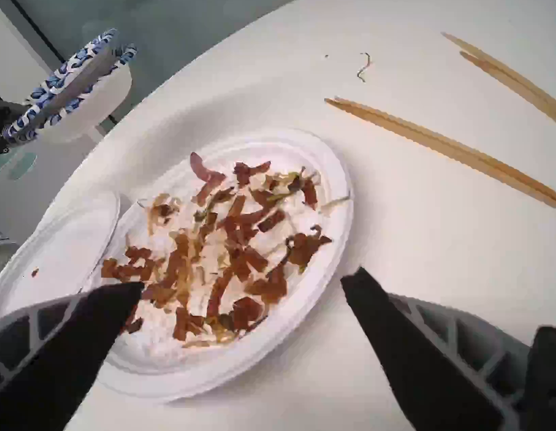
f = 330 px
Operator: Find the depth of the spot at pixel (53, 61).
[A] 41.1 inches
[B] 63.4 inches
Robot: A
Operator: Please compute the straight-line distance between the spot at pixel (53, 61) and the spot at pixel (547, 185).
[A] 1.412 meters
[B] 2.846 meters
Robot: A
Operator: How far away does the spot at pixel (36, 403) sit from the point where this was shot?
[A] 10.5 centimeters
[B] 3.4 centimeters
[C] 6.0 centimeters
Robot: C
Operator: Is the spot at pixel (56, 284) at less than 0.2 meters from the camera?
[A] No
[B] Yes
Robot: A
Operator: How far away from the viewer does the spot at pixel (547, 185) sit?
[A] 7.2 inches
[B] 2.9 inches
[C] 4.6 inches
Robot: A
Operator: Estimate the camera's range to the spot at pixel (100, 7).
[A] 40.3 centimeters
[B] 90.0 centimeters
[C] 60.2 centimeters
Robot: B
